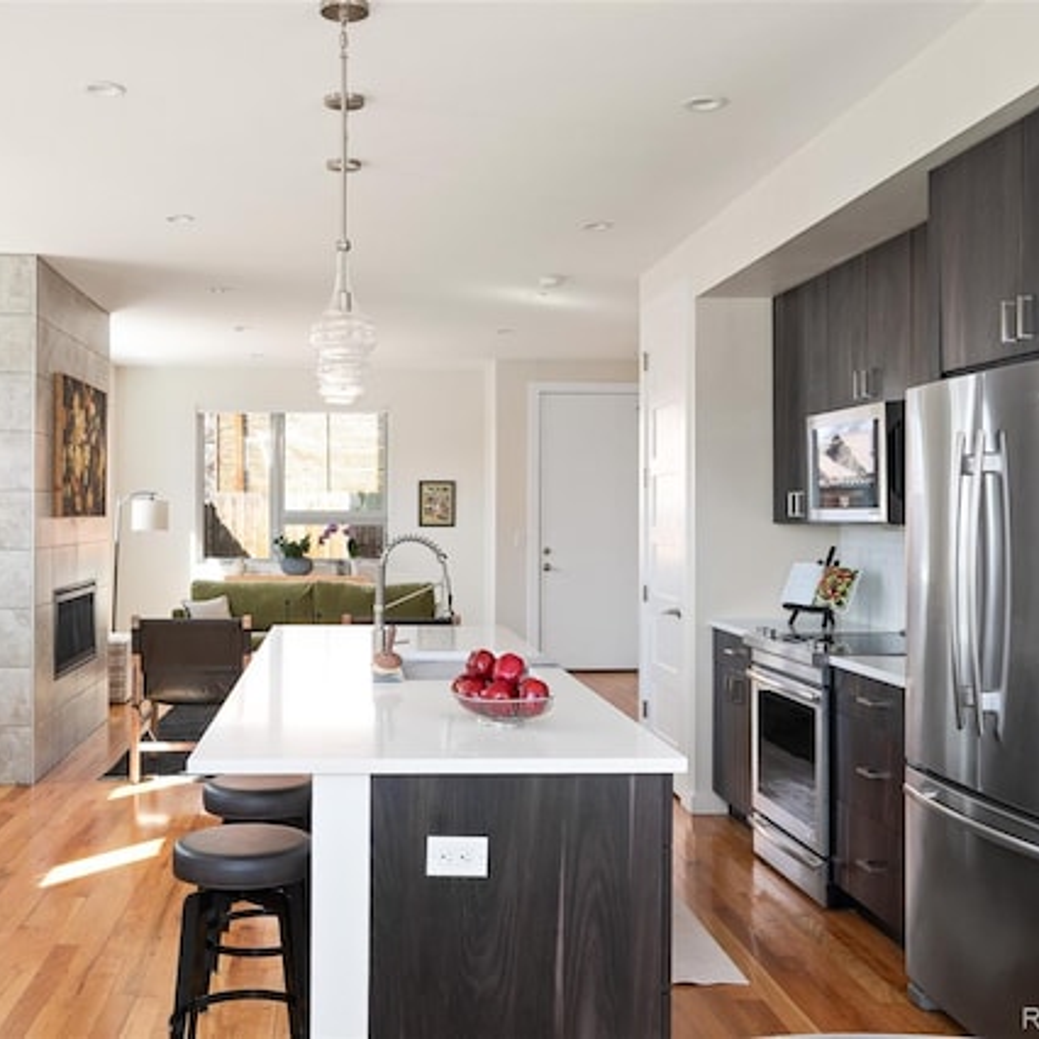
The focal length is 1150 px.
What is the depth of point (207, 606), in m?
7.664
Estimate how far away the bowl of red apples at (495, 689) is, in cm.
260.2
